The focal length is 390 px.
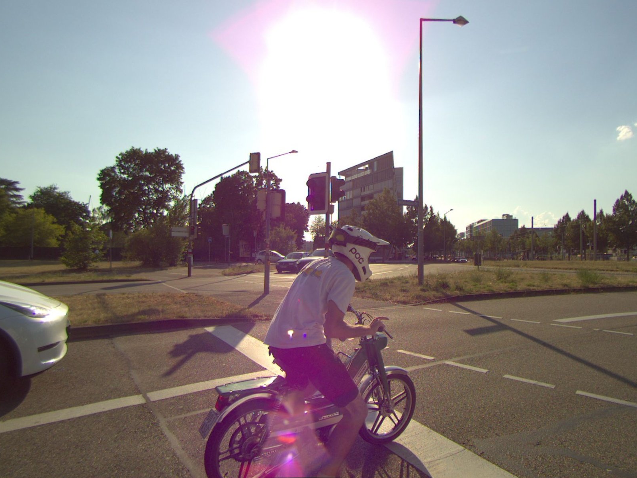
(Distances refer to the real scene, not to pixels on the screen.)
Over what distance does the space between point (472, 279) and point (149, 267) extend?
71.8ft

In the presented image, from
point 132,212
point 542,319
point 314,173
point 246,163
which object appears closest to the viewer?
point 542,319

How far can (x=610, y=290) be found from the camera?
1353cm

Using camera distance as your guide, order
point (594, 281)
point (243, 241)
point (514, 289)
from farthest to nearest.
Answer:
point (243, 241)
point (594, 281)
point (514, 289)

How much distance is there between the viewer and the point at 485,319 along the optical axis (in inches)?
312

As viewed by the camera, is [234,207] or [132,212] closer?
[234,207]

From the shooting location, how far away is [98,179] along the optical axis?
230ft

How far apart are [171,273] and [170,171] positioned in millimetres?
50338

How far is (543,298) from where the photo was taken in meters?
11.2

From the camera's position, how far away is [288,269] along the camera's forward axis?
7.96 ft

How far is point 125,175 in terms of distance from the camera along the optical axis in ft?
242

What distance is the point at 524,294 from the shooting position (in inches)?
474

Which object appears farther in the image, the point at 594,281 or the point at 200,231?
the point at 200,231

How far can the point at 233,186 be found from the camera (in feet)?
219

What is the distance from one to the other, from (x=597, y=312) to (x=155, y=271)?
22.9 meters

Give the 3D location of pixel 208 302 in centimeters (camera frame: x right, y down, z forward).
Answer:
(-263, 144, 921)

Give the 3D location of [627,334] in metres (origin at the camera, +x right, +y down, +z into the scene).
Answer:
(5.19, 1.55, 6.74)

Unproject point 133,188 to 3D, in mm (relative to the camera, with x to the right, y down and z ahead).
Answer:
(-33359, -8782, 69676)

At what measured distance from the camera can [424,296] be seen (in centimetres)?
1082

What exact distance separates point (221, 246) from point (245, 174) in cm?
1480

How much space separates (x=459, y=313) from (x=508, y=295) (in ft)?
13.7

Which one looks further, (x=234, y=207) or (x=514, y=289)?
(x=234, y=207)

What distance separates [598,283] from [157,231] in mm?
29631
